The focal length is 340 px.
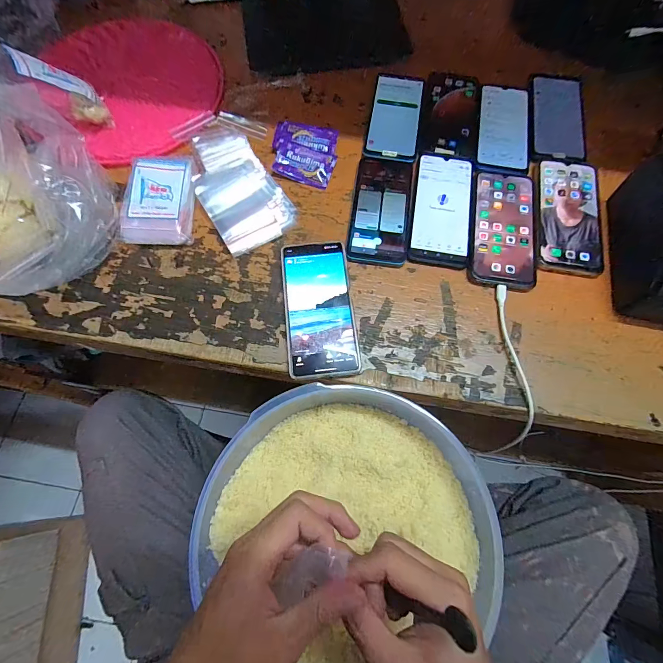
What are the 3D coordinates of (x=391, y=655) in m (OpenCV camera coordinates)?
(0.036, 0.194, 0.203)

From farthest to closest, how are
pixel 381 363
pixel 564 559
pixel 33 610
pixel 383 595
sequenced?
pixel 33 610 → pixel 564 559 → pixel 381 363 → pixel 383 595

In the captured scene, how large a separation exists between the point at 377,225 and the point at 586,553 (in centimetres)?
49.1

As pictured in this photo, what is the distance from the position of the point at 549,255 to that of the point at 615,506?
349 millimetres

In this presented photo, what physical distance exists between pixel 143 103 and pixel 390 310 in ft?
1.511

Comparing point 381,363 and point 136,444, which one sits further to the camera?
point 136,444

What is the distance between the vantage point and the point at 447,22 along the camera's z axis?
21.43 inches

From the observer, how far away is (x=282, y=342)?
1.279 ft

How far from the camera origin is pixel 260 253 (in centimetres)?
42.7

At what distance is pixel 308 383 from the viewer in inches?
14.59

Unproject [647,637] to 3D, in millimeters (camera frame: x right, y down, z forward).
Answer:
(751, 726, 805)

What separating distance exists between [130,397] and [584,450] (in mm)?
984

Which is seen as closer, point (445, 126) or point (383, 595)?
point (383, 595)

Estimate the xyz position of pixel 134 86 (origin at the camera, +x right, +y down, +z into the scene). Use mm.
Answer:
(-285, -354, 489)

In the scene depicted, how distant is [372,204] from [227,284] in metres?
0.213

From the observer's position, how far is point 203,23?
1.911ft

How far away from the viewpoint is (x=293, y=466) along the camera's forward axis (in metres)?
0.394

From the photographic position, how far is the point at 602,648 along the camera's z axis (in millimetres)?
903

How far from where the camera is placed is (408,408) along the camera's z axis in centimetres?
37.0

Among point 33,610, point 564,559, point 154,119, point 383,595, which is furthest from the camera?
point 33,610

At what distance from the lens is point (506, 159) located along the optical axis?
46.9 cm

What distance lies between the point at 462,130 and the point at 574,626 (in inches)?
25.35

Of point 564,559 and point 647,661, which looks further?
point 647,661
